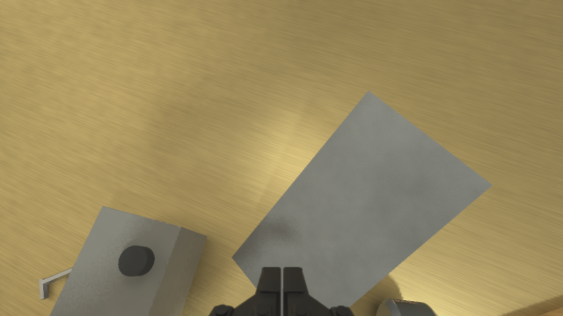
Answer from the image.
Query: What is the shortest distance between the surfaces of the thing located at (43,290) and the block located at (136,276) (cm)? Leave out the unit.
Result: 3.5
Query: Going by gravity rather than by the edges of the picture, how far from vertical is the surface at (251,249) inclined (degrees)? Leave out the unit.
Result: 56
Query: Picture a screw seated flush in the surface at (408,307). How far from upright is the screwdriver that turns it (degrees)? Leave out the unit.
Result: 68
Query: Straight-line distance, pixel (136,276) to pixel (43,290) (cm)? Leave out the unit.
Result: 15.1
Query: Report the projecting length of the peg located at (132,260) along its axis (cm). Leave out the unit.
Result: 1.2
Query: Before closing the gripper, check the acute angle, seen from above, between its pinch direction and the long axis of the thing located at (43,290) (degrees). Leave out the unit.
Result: 23
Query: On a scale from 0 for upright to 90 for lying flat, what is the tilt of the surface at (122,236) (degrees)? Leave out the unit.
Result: 90
